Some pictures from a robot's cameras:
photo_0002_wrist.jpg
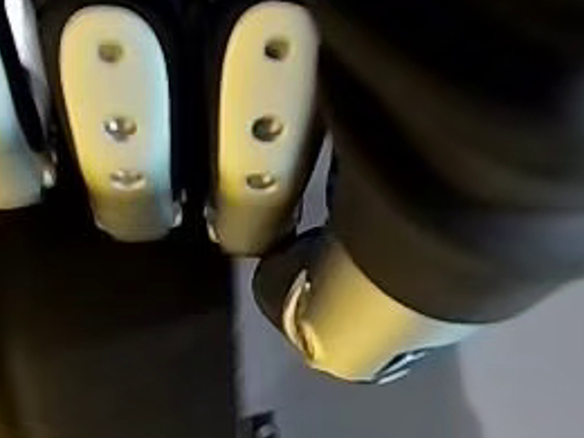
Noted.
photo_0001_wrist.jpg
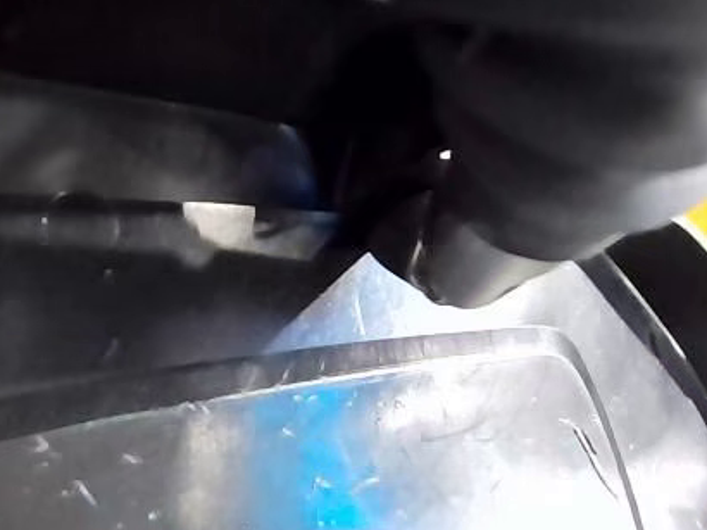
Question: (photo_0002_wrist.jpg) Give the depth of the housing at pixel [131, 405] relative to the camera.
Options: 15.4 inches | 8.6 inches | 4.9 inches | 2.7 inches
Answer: 4.9 inches

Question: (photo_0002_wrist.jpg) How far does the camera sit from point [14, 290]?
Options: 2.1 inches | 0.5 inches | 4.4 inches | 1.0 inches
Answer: 4.4 inches

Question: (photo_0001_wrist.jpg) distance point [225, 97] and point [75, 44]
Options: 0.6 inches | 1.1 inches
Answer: 1.1 inches

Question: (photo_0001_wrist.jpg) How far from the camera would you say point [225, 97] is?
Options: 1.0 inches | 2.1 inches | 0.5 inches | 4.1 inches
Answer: 4.1 inches

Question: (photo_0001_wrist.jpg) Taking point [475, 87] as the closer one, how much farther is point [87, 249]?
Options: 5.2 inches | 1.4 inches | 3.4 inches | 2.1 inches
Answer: 1.4 inches

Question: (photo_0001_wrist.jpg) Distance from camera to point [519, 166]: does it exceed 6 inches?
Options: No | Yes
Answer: No

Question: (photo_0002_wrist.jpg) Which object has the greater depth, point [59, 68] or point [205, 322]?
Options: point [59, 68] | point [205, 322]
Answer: point [205, 322]

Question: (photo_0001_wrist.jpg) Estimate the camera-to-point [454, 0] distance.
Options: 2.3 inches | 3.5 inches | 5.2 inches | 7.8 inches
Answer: 2.3 inches

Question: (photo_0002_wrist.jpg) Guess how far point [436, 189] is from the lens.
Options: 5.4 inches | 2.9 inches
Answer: 2.9 inches

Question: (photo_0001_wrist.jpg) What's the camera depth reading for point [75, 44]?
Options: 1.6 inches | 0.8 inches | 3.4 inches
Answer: 3.4 inches

